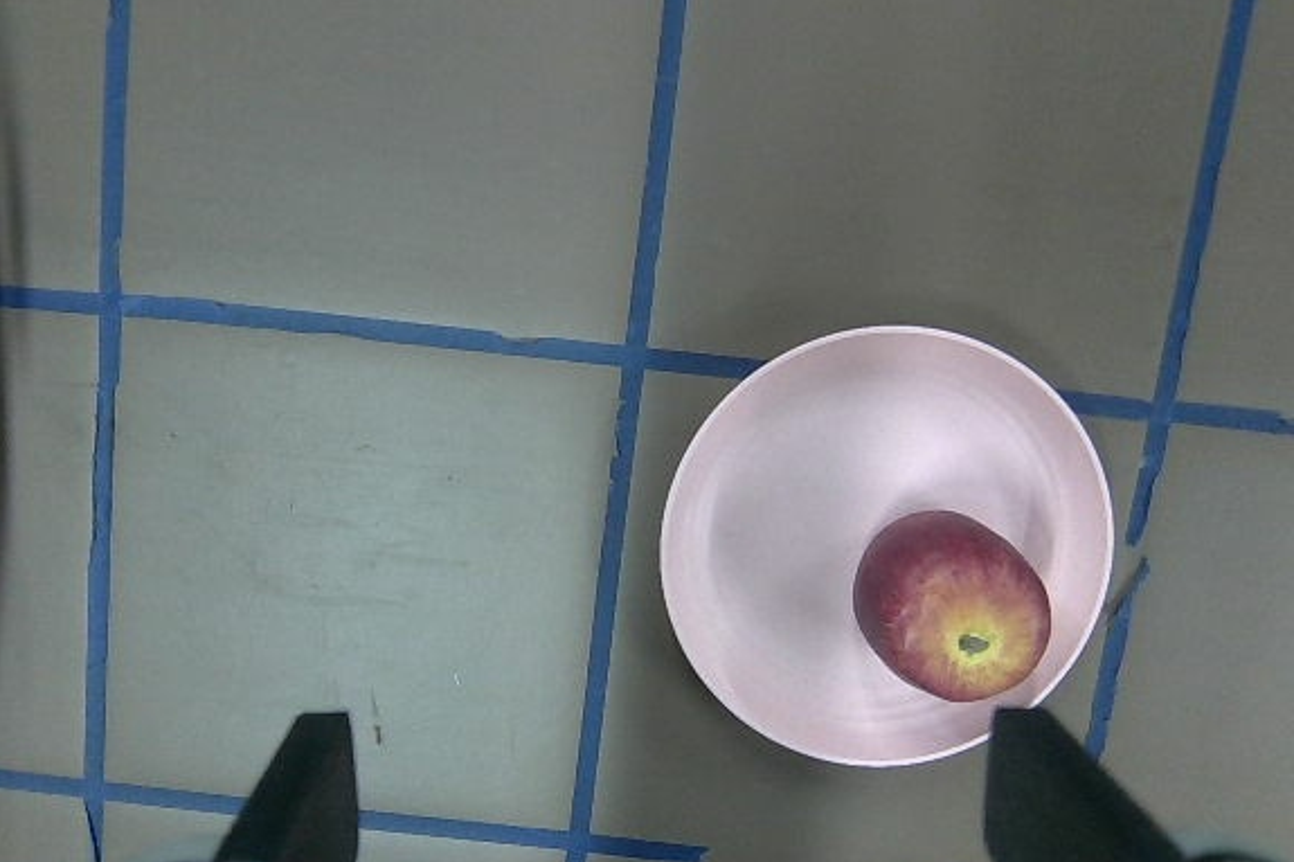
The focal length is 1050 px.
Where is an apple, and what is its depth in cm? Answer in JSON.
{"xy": [950, 604], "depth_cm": 41.7}
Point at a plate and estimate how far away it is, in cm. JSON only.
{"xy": [779, 507], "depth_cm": 48.0}
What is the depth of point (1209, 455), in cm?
47.6
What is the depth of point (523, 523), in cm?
48.7
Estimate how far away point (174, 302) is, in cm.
47.3
